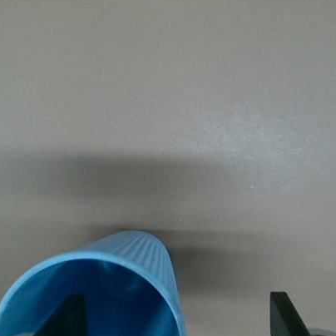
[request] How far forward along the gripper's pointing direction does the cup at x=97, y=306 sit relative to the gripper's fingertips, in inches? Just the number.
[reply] 1.9
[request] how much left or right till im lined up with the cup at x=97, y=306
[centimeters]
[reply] 5.7 to the left
